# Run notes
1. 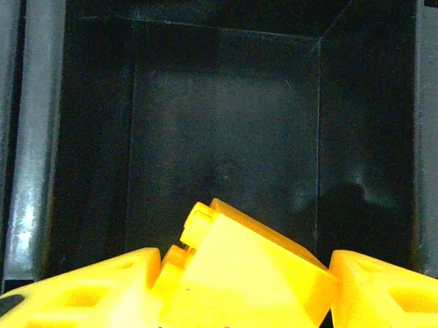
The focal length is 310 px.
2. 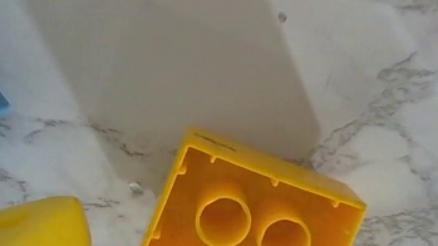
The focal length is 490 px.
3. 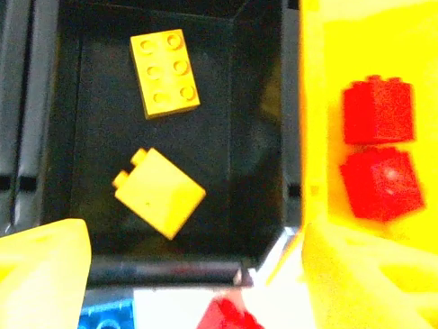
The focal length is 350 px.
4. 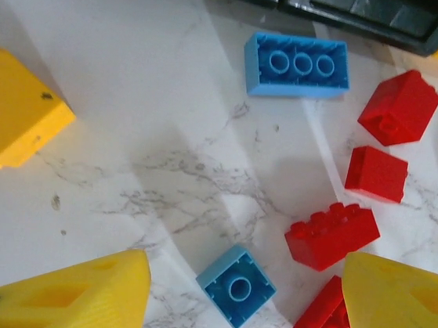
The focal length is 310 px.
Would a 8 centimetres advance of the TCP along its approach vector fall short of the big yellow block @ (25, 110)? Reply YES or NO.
NO
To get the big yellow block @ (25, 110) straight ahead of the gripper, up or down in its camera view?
up
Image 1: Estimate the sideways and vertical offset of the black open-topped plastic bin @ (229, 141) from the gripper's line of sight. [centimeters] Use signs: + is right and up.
-0.9, +0.7
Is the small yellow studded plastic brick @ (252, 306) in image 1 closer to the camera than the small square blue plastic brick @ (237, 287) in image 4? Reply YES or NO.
YES
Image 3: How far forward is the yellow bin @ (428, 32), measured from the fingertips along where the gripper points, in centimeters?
16.5
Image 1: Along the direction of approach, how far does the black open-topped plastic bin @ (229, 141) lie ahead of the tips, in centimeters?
7.9
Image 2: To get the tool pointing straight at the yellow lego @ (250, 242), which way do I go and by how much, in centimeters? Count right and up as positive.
-1.2, -2.8
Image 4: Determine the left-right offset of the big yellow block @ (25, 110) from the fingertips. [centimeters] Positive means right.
-9.4
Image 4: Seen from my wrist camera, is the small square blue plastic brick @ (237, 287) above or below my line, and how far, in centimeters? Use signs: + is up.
-6.7
